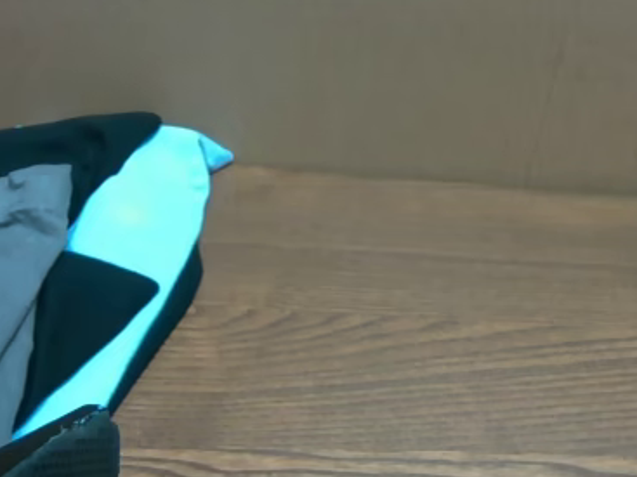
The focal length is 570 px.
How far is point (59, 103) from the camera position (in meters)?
0.603

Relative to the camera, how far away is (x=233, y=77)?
584mm

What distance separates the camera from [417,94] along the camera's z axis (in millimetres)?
585

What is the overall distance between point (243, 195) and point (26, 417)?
1.013ft

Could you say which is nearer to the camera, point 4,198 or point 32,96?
point 4,198

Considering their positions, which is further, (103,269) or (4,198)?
(4,198)

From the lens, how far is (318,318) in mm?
399

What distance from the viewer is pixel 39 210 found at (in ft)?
1.345

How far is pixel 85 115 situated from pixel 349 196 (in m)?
0.282

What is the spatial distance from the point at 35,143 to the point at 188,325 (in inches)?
10.72

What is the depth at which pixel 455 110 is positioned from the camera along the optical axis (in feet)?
1.946

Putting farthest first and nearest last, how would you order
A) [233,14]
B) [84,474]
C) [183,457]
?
[233,14] → [183,457] → [84,474]

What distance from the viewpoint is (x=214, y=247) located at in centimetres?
47.8

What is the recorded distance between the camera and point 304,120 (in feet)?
1.982

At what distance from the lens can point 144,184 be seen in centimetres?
49.3

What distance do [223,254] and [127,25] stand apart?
25.7cm

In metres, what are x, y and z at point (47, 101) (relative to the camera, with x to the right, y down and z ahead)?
(-0.269, -0.138, 0.602)

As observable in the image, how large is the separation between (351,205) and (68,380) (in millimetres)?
310

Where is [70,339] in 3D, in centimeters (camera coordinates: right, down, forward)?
(-13.9, 5.7, 33.8)

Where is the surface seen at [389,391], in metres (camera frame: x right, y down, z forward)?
(0.044, 0.093, 0.341)

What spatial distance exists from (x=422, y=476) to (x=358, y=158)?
0.397m

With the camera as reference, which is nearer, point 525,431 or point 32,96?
point 525,431

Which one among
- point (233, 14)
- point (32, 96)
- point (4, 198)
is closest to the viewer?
point (4, 198)
